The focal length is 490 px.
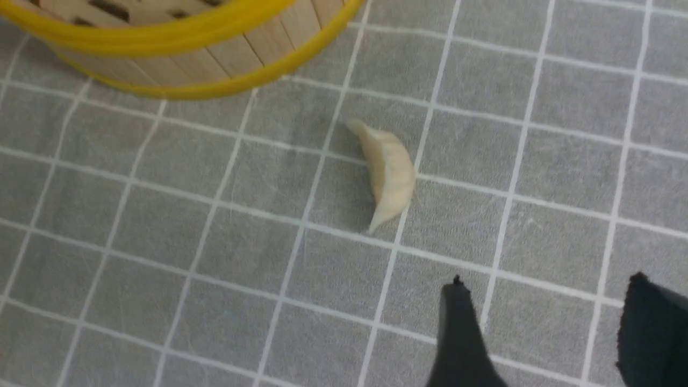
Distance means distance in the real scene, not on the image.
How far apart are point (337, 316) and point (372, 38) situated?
0.508ft

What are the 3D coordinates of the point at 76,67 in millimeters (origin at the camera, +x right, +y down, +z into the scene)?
(-154, -75, 273)

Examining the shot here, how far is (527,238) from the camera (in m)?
0.240

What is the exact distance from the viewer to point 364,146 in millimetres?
253

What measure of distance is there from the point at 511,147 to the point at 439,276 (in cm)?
7.6

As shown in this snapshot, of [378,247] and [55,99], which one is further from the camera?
[55,99]

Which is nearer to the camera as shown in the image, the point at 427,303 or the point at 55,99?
the point at 427,303

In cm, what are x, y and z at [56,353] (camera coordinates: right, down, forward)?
(-15.4, 7.8, 25.3)

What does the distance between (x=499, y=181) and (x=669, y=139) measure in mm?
86

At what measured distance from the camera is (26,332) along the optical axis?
0.846ft

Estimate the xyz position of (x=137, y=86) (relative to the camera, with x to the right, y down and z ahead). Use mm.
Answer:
(-118, -63, 268)

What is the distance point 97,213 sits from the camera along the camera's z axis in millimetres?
269

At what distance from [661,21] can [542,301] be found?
0.537ft

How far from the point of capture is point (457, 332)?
91mm

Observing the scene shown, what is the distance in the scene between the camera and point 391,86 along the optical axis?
10.55 inches

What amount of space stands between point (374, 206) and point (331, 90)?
7.2 centimetres

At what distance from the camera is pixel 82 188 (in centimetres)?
27.4

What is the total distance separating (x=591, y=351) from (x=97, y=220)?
0.260 meters

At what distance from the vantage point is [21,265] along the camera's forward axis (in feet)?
0.876

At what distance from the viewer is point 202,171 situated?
26.8 centimetres

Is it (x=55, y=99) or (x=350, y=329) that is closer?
(x=350, y=329)
